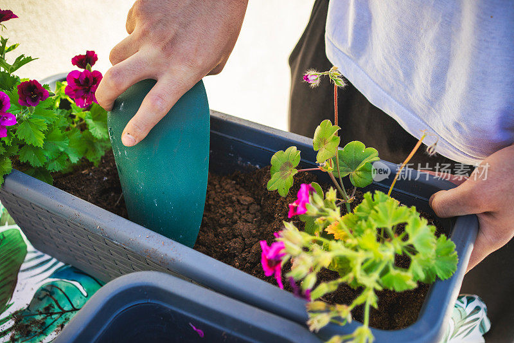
The plant stem @ <336, 151> and the green garden trowel @ <165, 163> are 20 cm apart.
Measured from the camera, the green garden trowel is 60 cm away.
In the real scene, the point at <36, 116> and the point at <197, 2> are separated by 25 cm, point to point.
The depth of the plant stem @ <336, 151> is 56 cm.
The point at <36, 116> has a depth from the camera of 64 cm.
The distance between the lens and the point at <197, 2> is 58 cm.
